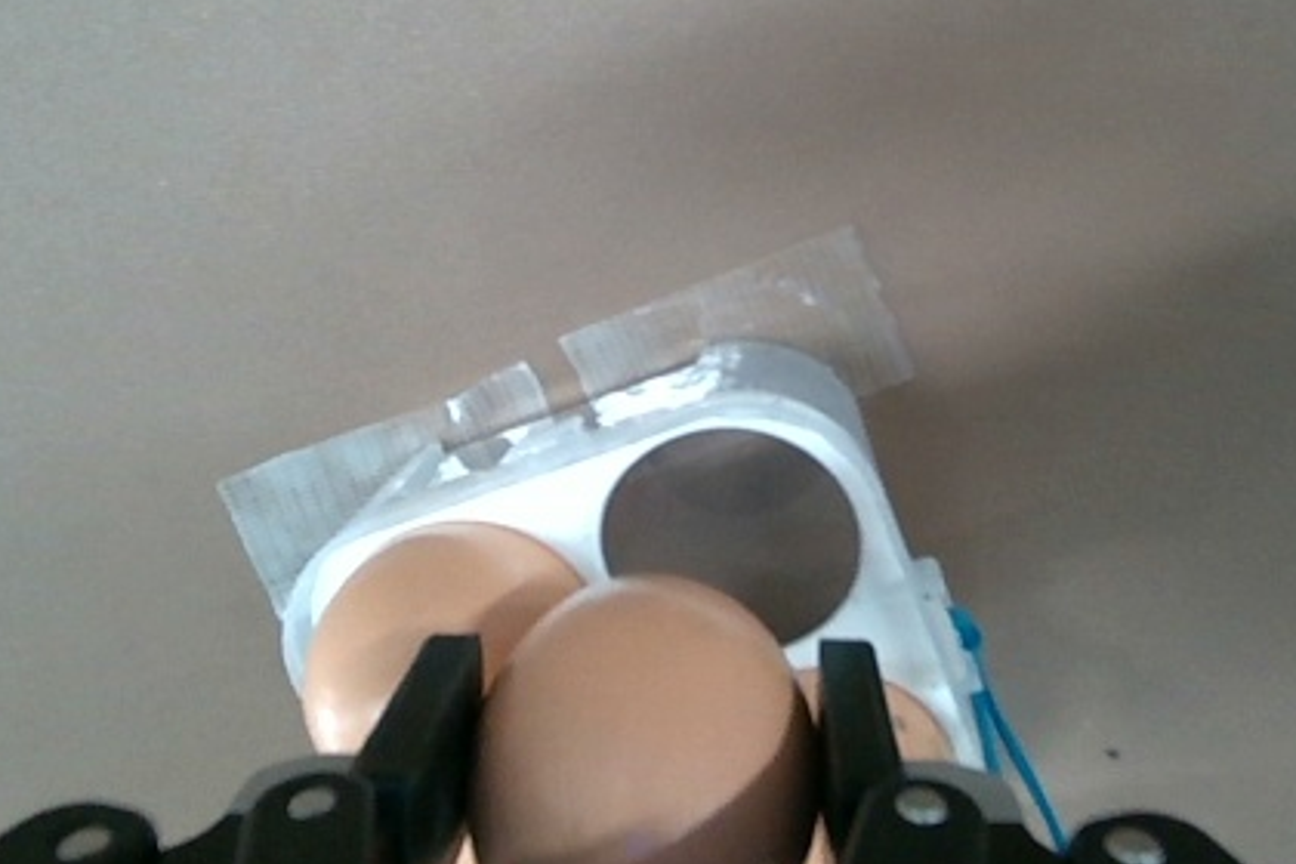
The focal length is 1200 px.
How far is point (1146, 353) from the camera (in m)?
0.213
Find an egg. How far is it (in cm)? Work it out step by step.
Pixel: (482, 581)
Opposite edges: (304, 681), (550, 553)
Size in the image = √((550 − 304)² + (681 − 553)²) = 277 px
Actual size ≈ 4.0 cm
Depth = focal length × actual size / size in the image = 1200 × 4.0 / 277 = 17.3 cm
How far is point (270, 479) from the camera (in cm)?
23.0
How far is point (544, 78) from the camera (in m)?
0.208
